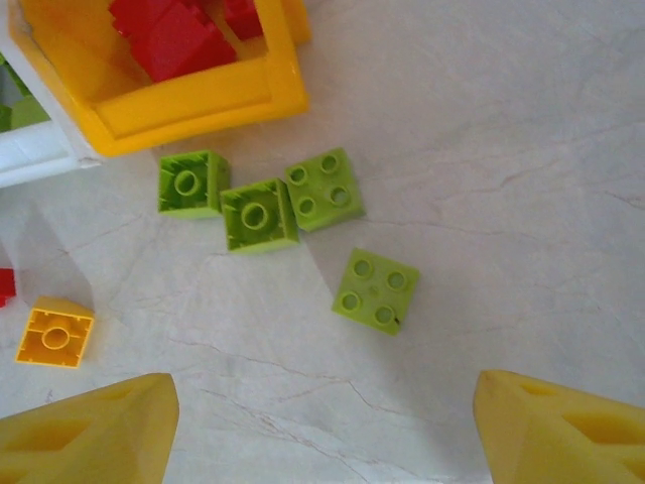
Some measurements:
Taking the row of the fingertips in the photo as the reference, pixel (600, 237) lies above it.
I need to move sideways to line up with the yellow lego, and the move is 6 in left.
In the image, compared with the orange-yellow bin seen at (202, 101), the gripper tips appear lower.
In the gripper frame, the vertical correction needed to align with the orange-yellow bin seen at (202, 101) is 2 in up.
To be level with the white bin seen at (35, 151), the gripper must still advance 6 in.
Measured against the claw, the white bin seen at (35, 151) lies left.
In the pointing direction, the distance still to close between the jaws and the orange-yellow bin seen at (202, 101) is 5 in.
